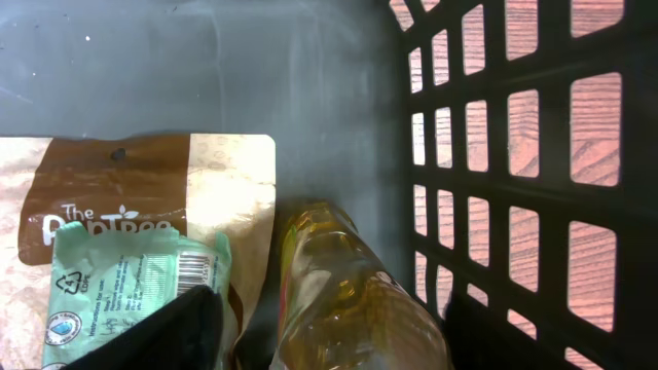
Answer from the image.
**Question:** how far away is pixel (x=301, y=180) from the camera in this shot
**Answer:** Approximately 18.9 cm.

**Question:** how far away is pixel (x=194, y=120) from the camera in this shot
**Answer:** Approximately 17.9 cm.

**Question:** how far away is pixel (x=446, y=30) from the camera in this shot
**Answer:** Approximately 13.2 cm.

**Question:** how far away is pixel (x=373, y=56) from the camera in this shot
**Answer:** Approximately 18.3 cm.

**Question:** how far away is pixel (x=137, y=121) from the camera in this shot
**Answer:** Approximately 17.5 cm.

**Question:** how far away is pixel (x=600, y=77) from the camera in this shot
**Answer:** Approximately 7.8 cm.

